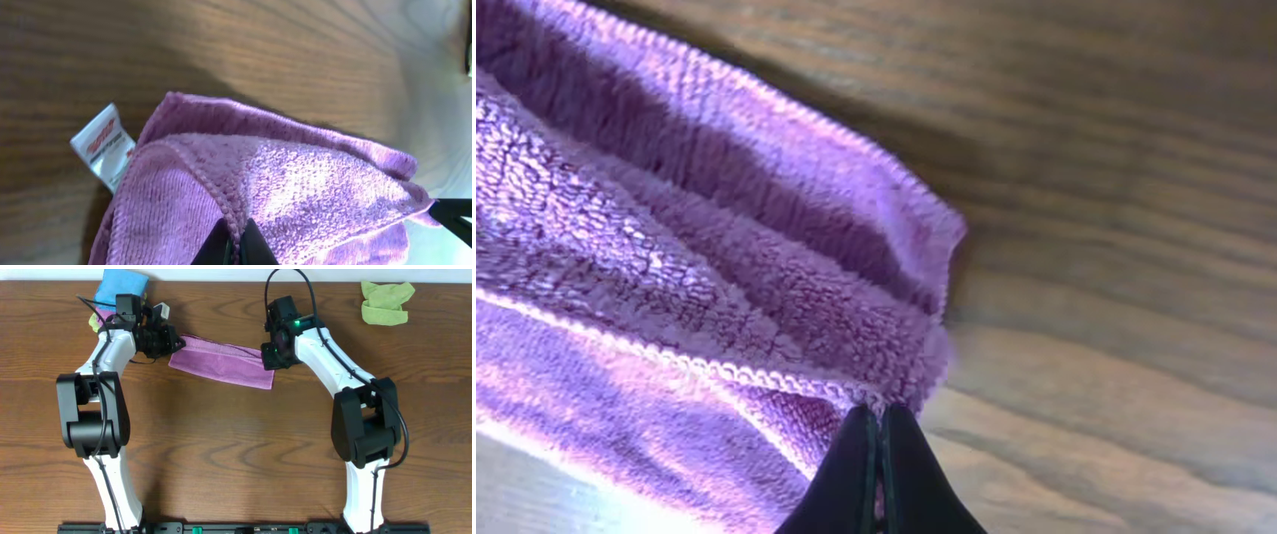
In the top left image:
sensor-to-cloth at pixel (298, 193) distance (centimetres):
16.7
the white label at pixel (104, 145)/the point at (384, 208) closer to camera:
white label at pixel (104, 145)
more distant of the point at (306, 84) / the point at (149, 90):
point at (306, 84)
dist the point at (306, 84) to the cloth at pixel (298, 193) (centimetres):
8.2
